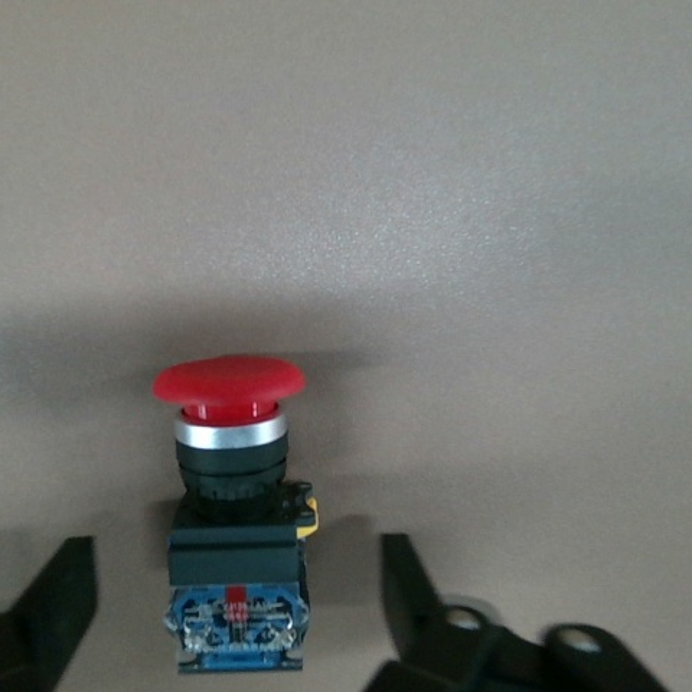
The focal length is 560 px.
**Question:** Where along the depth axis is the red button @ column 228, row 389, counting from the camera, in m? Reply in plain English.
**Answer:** The range from the camera to the red button @ column 228, row 389 is 0.142 m.

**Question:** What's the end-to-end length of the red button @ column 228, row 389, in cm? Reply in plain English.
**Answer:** Lengthwise, the red button @ column 228, row 389 comes in at around 4.0 cm.

